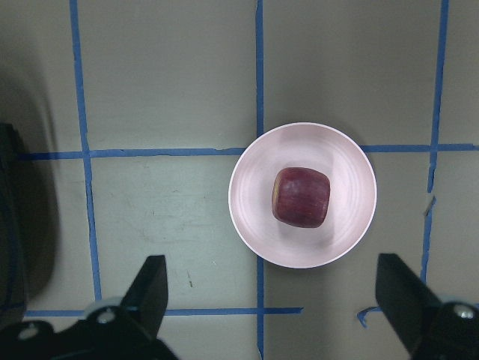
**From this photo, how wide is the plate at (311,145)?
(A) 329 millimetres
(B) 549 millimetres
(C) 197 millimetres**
C

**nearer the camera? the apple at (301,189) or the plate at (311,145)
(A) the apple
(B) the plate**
A

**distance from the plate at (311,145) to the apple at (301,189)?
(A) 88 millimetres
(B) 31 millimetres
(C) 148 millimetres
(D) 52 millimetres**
A

